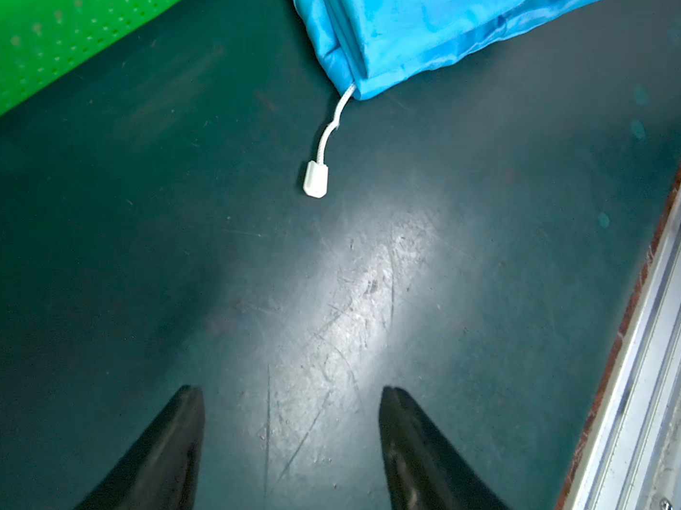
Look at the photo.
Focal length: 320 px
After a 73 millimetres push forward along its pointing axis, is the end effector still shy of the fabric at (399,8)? Yes
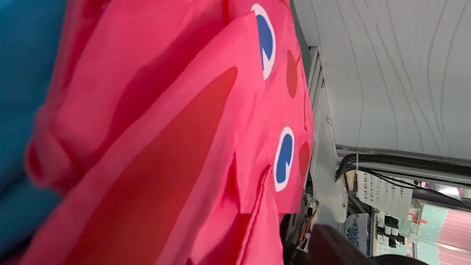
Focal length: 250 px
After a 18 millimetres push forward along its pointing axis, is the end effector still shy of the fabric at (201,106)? Yes
